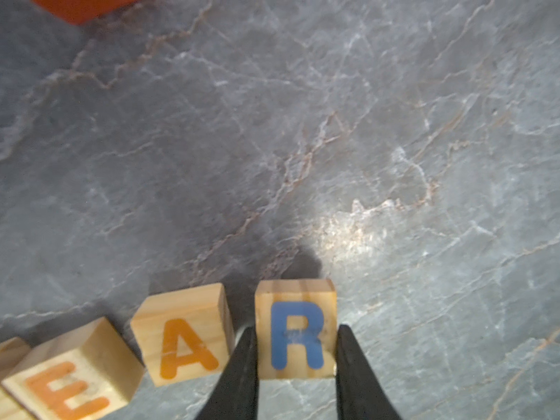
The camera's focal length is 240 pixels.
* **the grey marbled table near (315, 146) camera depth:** 87 millimeters
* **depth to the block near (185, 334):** 86 millimeters
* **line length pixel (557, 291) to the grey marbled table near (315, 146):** 157 millimeters
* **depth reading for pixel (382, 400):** 60 millimeters
